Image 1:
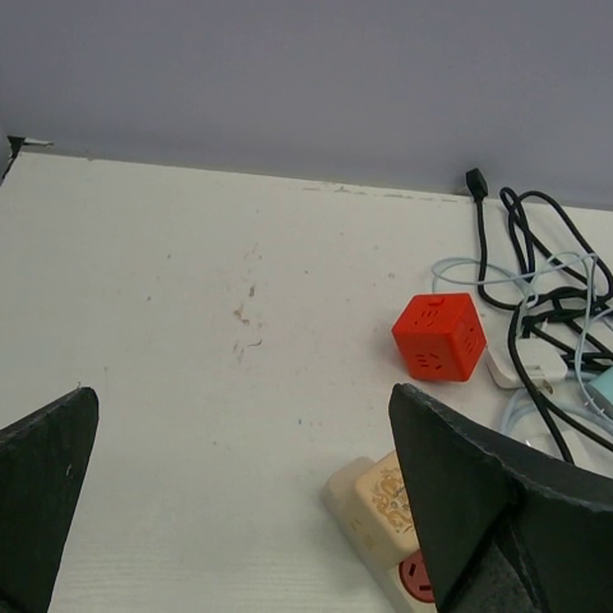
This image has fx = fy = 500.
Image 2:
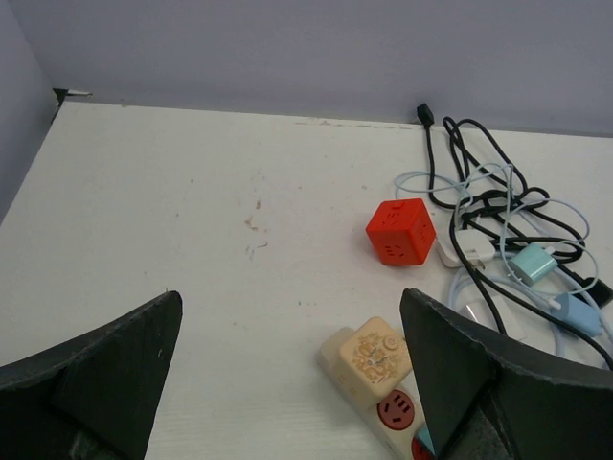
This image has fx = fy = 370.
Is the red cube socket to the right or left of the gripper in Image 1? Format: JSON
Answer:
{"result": "right"}
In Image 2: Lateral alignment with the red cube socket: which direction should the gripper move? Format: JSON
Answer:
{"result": "right"}
